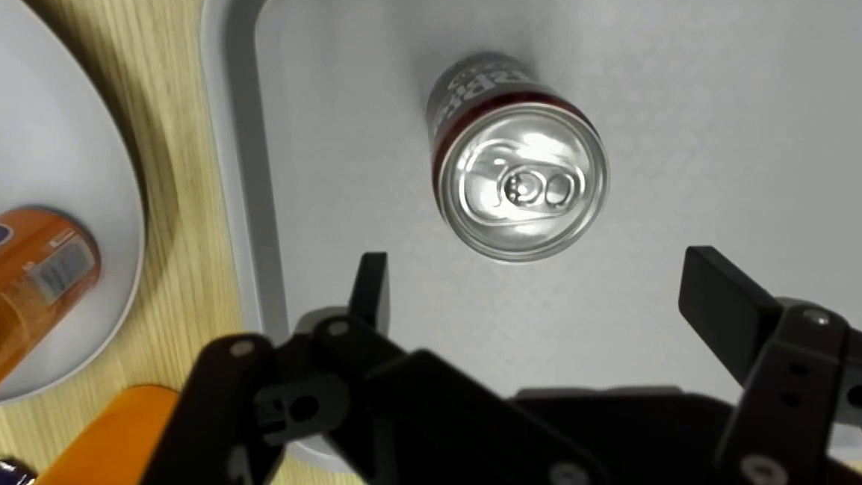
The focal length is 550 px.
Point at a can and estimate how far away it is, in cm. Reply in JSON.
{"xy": [519, 157], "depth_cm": 16.9}
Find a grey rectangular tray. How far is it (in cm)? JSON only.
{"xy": [721, 52], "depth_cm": 25.8}
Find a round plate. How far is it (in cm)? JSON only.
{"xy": [37, 149], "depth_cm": 26.8}
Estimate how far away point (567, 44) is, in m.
0.256
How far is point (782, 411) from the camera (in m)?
0.079
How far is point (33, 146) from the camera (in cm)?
26.8
